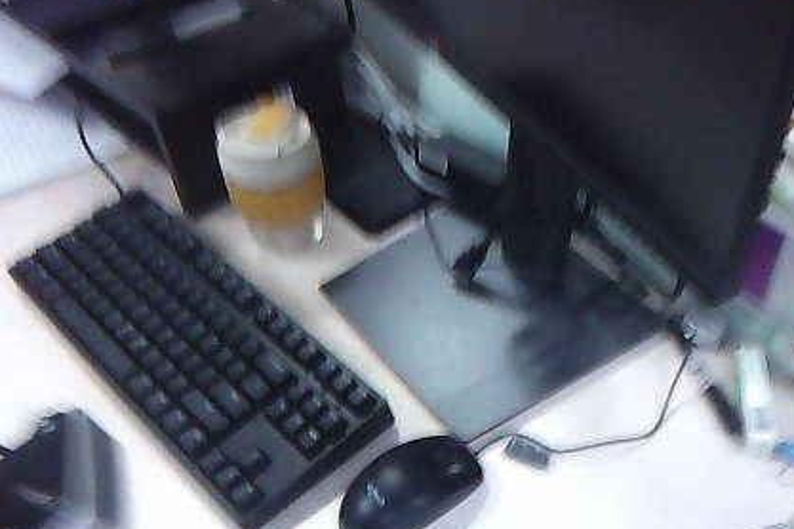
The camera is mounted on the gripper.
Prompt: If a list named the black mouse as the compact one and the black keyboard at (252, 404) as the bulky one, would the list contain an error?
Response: no

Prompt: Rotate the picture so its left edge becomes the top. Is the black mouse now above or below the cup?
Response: below

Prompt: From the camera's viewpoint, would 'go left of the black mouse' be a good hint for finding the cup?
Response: yes

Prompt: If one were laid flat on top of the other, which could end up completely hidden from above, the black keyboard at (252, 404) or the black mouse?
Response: the black mouse

